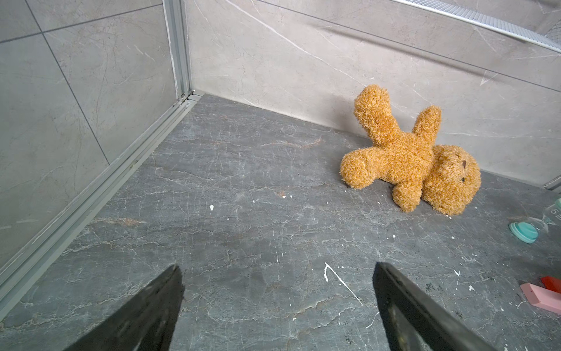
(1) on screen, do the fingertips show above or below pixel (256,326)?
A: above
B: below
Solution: A
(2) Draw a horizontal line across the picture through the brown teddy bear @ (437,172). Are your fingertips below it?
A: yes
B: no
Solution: A
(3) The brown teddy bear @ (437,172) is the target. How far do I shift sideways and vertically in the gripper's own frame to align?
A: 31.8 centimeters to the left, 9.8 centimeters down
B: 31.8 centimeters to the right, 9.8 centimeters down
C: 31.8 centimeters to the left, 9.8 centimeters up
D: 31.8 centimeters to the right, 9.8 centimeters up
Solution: B
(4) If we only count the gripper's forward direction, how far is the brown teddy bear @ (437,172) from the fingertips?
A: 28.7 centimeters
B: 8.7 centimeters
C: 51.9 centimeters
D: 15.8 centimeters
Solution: A
